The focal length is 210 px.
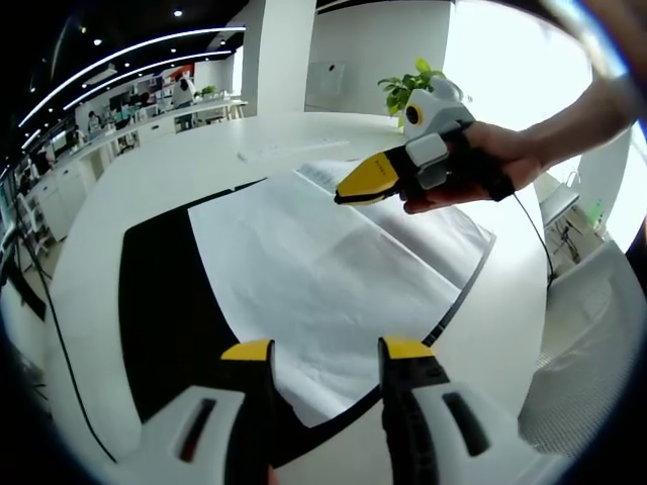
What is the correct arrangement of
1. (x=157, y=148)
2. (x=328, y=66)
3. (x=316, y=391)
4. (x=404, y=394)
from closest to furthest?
(x=404, y=394), (x=316, y=391), (x=157, y=148), (x=328, y=66)

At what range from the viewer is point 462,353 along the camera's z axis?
0.451 feet

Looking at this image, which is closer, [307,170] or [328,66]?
[307,170]

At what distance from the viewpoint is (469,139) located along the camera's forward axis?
148mm

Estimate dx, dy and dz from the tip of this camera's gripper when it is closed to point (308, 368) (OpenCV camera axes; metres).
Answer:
(-0.015, 0.027, 0.010)

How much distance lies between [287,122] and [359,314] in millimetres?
788

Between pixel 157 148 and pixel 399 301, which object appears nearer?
pixel 399 301

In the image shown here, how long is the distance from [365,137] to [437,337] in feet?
2.073

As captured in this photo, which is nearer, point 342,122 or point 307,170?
point 307,170

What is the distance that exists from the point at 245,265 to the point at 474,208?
40.9cm

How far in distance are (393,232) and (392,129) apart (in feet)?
2.718

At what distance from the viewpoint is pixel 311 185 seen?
0.993 ft

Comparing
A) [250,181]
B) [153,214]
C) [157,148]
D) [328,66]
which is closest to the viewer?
[153,214]

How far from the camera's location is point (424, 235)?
0.779ft

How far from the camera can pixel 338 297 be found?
6.75 inches

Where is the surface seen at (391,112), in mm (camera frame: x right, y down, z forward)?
(291, -576, 791)

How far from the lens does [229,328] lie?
14.2cm

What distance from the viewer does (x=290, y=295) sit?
170 millimetres

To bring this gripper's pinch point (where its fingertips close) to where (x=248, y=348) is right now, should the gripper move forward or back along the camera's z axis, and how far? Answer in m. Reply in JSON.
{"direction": "back", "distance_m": 0.023}

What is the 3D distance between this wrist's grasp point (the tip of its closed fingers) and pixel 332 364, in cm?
2.9

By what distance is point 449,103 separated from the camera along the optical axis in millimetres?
156

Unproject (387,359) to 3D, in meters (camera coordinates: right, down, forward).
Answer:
(0.028, 0.054, 0.085)

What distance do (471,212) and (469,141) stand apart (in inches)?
9.04

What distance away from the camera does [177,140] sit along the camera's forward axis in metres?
0.560

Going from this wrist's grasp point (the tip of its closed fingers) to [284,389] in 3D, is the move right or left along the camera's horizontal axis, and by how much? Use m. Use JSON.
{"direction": "left", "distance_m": 0.031}

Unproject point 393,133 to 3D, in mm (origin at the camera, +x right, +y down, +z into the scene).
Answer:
(279, -448, 770)

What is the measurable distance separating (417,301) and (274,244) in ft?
0.485
